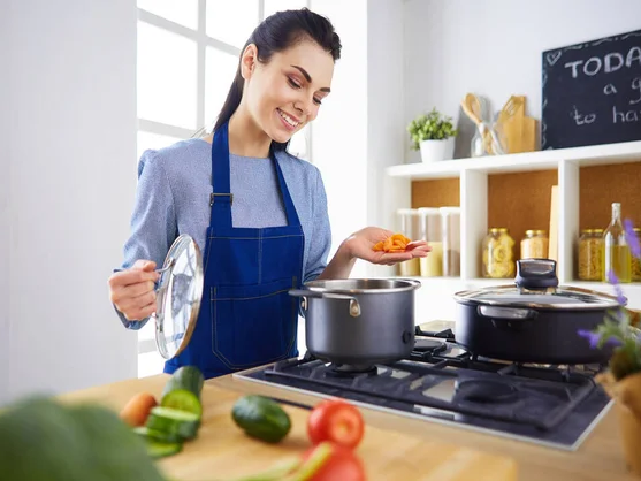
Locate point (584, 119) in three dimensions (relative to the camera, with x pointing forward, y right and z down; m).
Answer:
(2.58, 1.24, -0.57)

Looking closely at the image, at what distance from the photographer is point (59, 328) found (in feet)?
5.88

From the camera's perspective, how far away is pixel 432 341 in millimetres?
1286

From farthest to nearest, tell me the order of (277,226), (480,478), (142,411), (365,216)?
(365,216)
(277,226)
(142,411)
(480,478)

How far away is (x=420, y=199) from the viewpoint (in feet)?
10.6

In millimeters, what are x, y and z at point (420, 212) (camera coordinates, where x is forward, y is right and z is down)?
(2991, 548, -154)

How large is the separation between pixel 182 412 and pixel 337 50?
1.16 metres

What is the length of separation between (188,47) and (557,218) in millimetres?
1930

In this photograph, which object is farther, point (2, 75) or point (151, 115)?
point (151, 115)

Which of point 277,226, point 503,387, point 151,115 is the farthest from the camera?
point 151,115

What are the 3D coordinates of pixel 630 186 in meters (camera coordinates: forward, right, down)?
(2.53, 1.43, -0.25)

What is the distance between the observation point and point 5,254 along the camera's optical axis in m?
1.67

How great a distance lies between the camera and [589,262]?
2.44 meters

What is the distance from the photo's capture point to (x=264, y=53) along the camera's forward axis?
1.45 metres

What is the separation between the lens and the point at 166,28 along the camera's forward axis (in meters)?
2.43

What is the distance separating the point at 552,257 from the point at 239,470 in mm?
2337

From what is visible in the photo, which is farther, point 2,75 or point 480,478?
point 2,75

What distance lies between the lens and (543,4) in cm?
274

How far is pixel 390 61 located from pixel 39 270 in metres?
2.24

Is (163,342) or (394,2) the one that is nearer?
(163,342)

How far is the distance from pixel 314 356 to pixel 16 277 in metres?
1.13

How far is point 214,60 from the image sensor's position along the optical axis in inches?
108

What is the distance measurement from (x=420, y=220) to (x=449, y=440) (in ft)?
7.76
